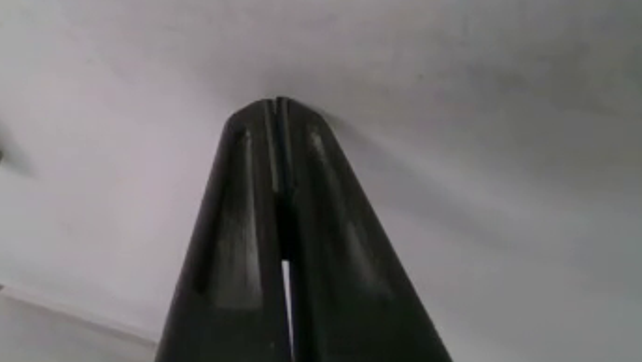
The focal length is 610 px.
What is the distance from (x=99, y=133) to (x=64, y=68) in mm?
43

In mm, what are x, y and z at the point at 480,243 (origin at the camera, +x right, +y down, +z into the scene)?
(54, 21, 224)

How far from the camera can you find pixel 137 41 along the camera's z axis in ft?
0.54

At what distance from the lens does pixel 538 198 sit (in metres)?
0.19

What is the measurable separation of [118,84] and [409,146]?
9.2 centimetres

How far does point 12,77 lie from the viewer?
0.653 feet

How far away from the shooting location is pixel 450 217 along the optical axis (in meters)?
0.21

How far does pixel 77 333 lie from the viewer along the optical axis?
0.83 meters

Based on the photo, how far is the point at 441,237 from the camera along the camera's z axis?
0.741ft

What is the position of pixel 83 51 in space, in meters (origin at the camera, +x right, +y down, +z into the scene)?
(-0.072, -0.039, 0.174)

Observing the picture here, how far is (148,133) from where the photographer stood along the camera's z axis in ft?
0.70

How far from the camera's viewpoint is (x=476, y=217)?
0.676ft

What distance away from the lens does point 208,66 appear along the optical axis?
0.545 feet

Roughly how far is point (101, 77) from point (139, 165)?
0.06m

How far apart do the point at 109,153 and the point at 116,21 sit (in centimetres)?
9.6

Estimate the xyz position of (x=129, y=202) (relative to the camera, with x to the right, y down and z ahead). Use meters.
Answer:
(-0.093, 0.010, 0.287)
